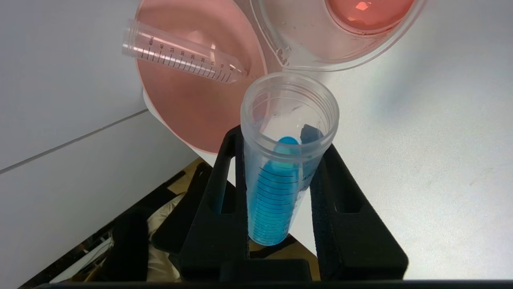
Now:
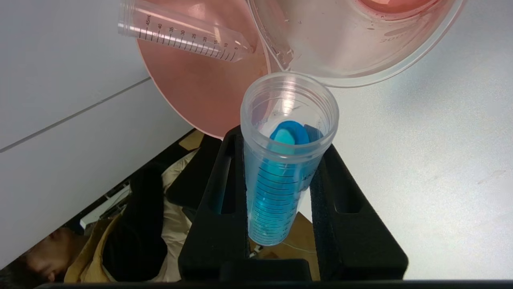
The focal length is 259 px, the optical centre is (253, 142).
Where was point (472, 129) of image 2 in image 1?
[455, 130]
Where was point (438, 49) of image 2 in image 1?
[414, 58]
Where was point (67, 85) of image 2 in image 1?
[61, 113]
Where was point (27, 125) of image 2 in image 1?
[15, 152]
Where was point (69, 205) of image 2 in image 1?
[45, 251]
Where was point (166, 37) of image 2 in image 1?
[167, 58]
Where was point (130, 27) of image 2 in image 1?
[134, 47]
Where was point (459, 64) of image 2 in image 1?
[434, 70]
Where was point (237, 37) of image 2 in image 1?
[231, 61]
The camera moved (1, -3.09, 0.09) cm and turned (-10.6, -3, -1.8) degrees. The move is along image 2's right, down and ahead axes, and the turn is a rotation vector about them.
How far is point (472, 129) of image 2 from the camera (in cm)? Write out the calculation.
Match in image 1: (455, 130)
Lens distortion: small
Corrected for the turn = (455, 130) rotated by (10.6, 3, 1.8) degrees = (484, 86)
Shift in y = 86 - 129 = -43 px
Pixels from centre = 86 - 142 = -56 px
Depth = (focal length · move down - pixels from centre · move ahead) / shift = (259 · (-3.09) - (-56) · 0.09) / (-43) = (-800.31 - (-5.04)) / (-43) = -795.27 / (-43) = 18.5 cm
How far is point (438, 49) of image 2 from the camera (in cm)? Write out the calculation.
Match in image 1: (414, 58)
Lens distortion: small
Corrected for the turn = (414, 58) rotated by (10.6, 3, 1.8) degrees = (452, 3)
Shift in y = 3 - 49 = -46 px
Pixels from centre = 3 - 142 = -139 px
Depth = (focal length · move down - pixels from centre · move ahead) / shift = (259 · (-3.09) - (-139) · 0.09) / (-46) = (-800.31 - (-12.51)) / (-46) = -787.8 / (-46) = 17.1 cm
